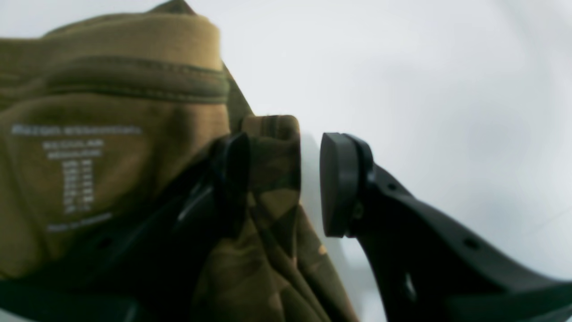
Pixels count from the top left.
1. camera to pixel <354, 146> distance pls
The distance between the lens and pixel <354, 146> is 8.8 centimeters.
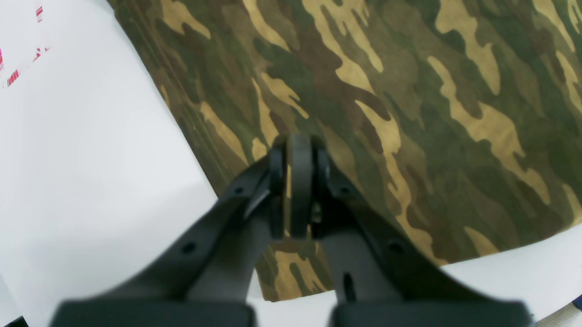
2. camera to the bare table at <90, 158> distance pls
The distance between the lens and the bare table at <90, 158> is 22.2 centimeters.
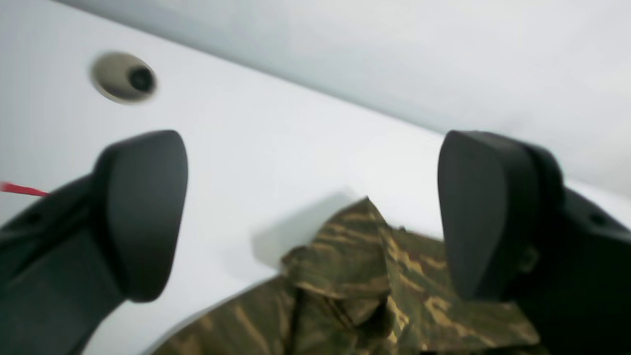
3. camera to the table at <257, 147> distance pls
The distance between the lens and the table at <257, 147> is 49.7 centimeters.
